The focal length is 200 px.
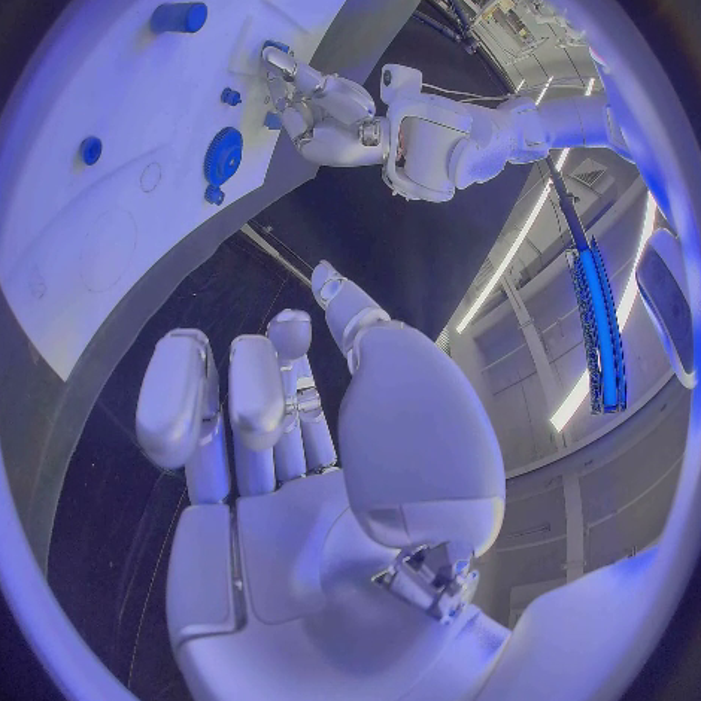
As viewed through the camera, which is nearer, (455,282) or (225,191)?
(225,191)

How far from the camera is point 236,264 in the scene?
0.713m

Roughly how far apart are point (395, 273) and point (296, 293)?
59.9 cm

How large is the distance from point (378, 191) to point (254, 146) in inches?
33.11

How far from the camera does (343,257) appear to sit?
1081 millimetres

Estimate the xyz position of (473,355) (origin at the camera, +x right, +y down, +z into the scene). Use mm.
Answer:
(1556, 49, 2276)

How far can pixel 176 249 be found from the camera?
0.606 ft

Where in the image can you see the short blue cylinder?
(179, 18)

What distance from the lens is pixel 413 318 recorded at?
131.0cm

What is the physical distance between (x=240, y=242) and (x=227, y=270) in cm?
11.5

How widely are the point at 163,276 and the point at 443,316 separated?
1.441 meters

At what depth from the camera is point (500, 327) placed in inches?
90.20

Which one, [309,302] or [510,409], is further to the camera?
[510,409]

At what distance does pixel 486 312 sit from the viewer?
2.311 m

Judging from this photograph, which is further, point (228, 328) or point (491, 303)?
point (491, 303)

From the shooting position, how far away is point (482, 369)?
2.320 meters

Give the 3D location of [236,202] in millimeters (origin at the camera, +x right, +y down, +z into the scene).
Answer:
(-191, -204, 272)

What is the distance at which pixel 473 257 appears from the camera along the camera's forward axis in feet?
3.534
